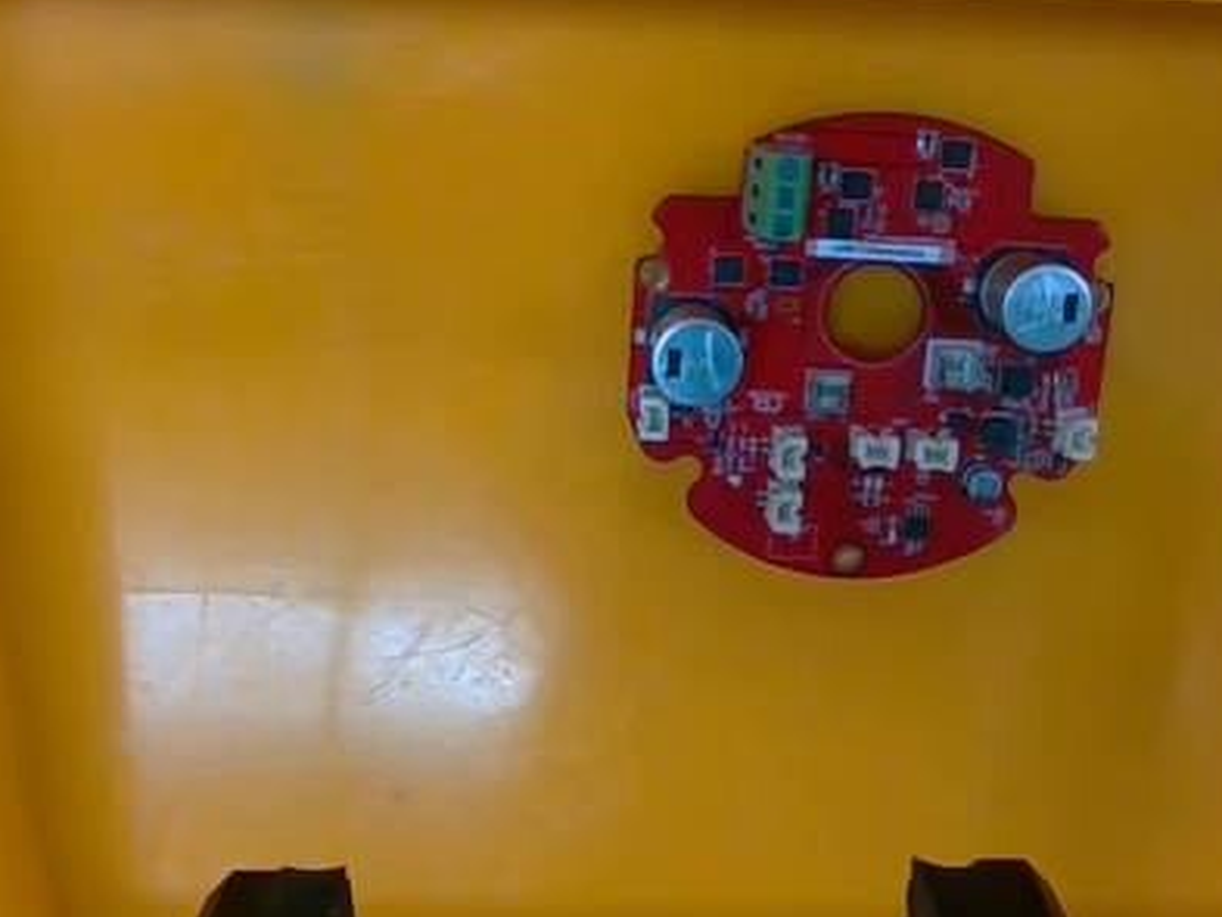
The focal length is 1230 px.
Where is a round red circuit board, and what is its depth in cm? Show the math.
Pixel: (747, 340)
Edge pixels: (632, 324), (1102, 367)
Size in pixels = sqrt((1102 - 632)^2 + (367 - 324)^2) = 472 px
Actual size: about 9.0 cm
Distance from the camera = focal length * actual size / size in pixels = 1230 * 9.0 / 472 = 23.5 cm
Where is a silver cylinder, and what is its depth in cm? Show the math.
Pixel: (1027, 299)
Edge pixels: (990, 270), (1083, 332)
Size in pixels = sqrt((1083 - 990)^2 + (332 - 270)^2) = 112 px
Actual size: about 1.9 cm
Distance from the camera = focal length * actual size / size in pixels = 1230 * 1.9 / 112 = 20.9 cm
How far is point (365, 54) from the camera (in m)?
0.218
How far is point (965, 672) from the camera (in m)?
0.274
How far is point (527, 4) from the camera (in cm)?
21.5
